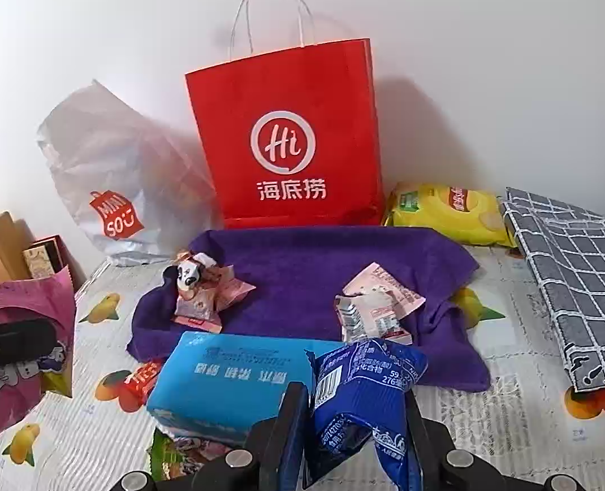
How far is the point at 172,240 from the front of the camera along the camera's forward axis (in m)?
0.51

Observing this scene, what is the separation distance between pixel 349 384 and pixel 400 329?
0.23 metres

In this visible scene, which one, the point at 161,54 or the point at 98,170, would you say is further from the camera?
the point at 161,54

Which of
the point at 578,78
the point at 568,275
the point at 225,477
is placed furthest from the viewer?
the point at 578,78

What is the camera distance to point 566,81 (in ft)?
1.26

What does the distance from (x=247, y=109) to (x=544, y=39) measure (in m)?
0.44

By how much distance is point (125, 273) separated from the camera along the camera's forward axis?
541 millimetres

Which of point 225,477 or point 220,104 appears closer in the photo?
point 225,477

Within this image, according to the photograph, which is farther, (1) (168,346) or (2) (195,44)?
(2) (195,44)

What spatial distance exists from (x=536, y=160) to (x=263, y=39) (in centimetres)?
46.8

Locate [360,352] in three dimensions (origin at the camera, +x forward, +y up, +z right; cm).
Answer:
(10.3, -3.3, 1.8)

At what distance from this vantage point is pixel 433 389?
0.27 metres

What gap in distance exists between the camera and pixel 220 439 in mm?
237

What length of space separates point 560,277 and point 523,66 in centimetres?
33.1

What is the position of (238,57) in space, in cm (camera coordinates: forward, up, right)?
(48.9, 29.9, -10.8)

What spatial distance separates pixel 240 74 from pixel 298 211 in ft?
0.65

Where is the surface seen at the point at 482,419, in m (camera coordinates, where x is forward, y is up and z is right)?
(0.230, -0.139, 0.146)

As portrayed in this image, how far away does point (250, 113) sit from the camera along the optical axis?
1.345 ft

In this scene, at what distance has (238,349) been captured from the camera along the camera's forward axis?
0.885 ft

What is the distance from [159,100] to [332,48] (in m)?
0.35

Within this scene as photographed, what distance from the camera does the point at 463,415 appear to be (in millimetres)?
239

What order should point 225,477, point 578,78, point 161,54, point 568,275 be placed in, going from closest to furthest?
point 225,477 < point 568,275 < point 578,78 < point 161,54

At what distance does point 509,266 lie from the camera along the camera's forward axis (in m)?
0.38
